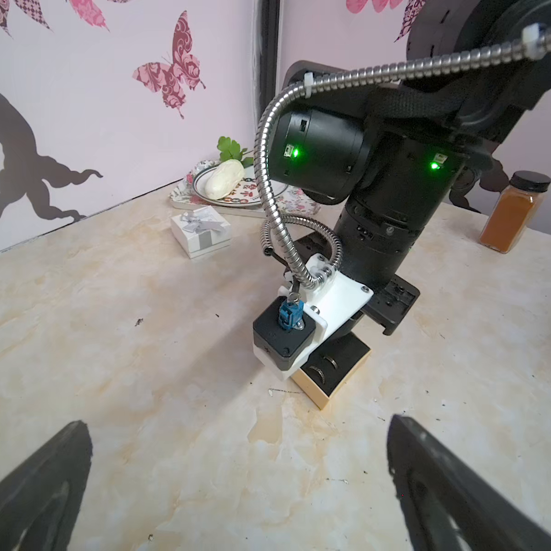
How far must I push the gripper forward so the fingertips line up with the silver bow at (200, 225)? 388 millimetres
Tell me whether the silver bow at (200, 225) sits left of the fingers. Yes
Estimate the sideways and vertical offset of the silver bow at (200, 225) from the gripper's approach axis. Left 54 millimetres and down 79 millimetres
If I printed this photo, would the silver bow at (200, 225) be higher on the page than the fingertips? Yes
